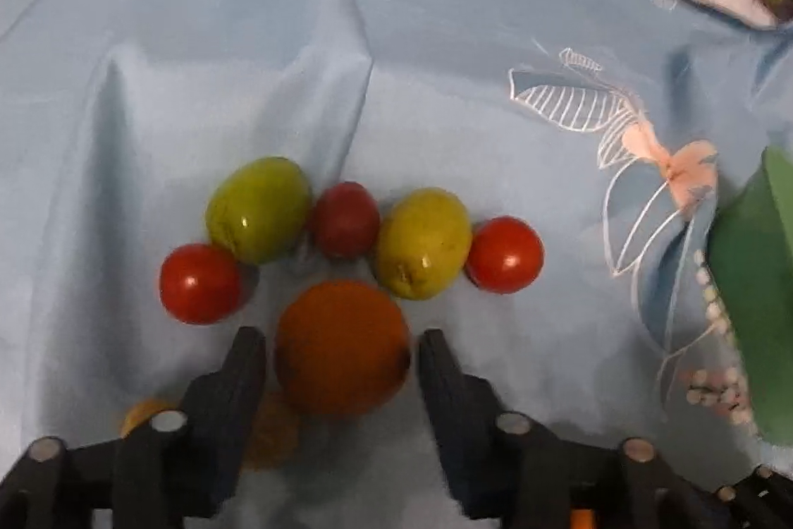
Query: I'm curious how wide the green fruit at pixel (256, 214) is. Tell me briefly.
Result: About 31 millimetres.
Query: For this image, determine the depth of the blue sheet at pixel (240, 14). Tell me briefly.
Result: Somewhere near 196 millimetres.
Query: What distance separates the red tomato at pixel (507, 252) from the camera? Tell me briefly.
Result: About 155 millimetres from the camera.
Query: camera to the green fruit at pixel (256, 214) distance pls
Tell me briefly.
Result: About 137 millimetres from the camera.
